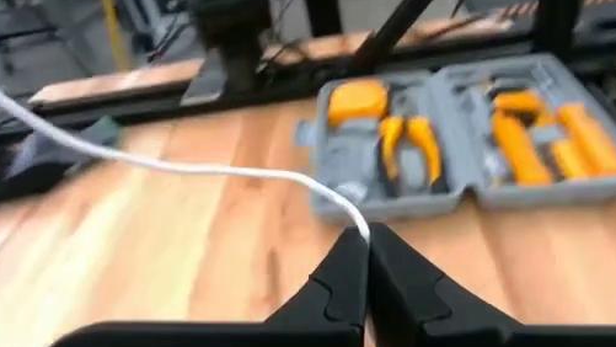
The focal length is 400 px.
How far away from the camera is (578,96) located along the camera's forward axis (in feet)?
1.160

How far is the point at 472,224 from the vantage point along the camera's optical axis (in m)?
0.298

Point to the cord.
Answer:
[181,165]

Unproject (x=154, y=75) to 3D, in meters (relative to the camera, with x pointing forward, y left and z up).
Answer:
(0.646, 0.243, 0.155)

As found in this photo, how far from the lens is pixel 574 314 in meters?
0.230

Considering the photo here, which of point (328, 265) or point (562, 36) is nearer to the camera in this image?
point (328, 265)

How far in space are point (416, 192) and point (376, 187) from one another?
3.3cm

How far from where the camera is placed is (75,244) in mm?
384

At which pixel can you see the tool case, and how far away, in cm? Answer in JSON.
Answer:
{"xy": [475, 134], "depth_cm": 34.8}

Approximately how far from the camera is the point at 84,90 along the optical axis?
2.182ft

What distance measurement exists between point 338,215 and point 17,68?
376.6 centimetres

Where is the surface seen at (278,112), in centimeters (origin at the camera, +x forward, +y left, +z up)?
(49.2, 3.5, 7.4)

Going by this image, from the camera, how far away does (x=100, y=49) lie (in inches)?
111.57

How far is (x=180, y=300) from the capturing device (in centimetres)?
30.6

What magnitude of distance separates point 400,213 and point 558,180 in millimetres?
125

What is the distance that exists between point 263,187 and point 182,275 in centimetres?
10.9

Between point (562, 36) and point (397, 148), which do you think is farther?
point (562, 36)

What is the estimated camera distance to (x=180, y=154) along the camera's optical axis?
1.530 ft

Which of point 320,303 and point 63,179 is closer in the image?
point 320,303
